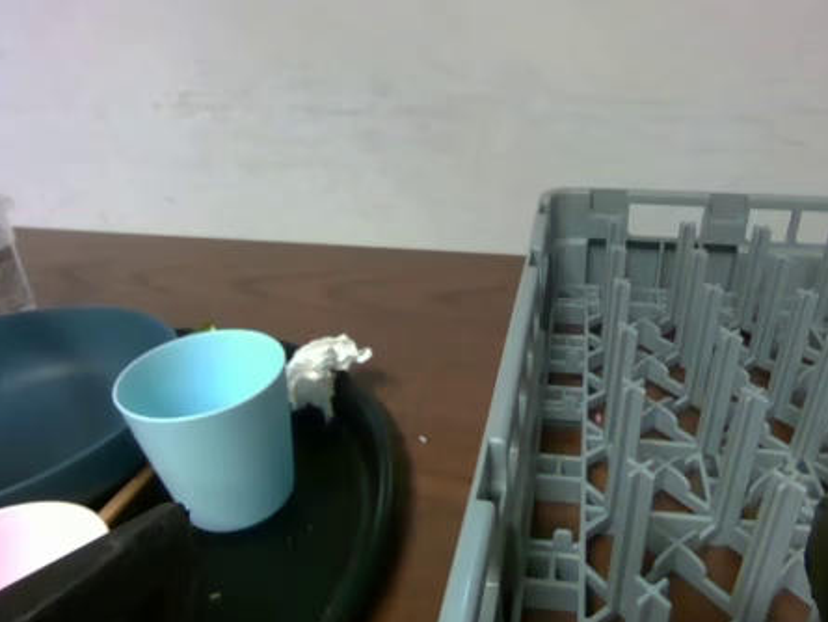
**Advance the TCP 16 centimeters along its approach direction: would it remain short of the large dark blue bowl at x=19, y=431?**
Yes

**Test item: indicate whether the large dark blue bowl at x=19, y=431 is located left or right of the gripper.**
Left

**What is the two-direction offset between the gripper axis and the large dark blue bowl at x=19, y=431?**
Left: 30.4 centimeters and down: 14.1 centimeters

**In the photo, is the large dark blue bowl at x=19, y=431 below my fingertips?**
No

